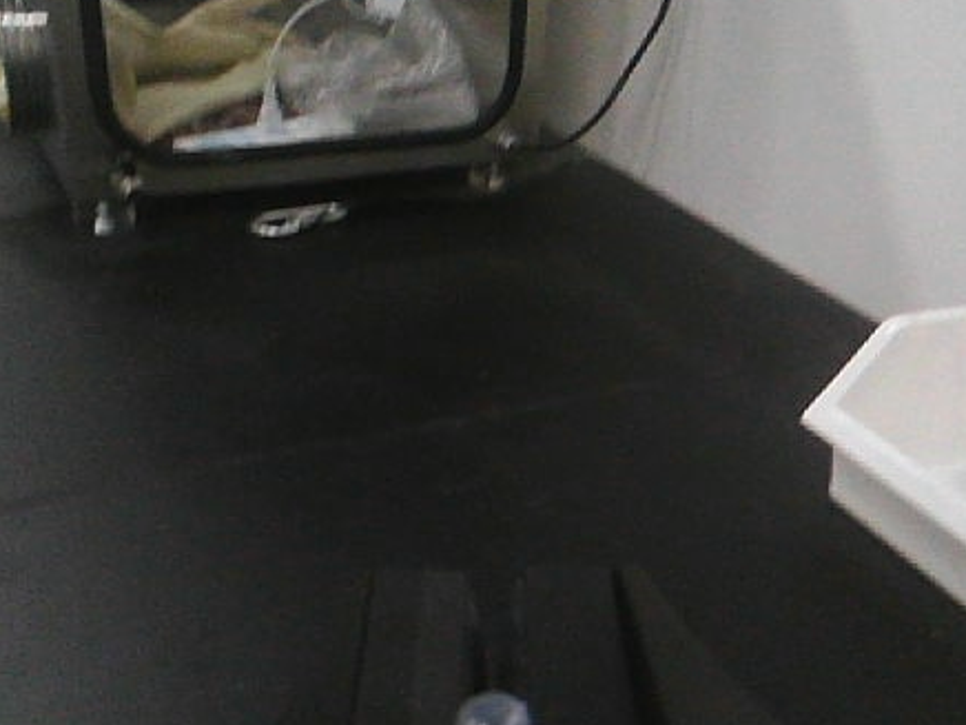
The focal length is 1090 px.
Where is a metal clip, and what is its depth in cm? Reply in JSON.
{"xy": [286, 220], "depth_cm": 101.5}
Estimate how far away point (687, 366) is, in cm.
80.9
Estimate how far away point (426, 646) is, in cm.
10.1
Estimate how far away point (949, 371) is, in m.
0.648
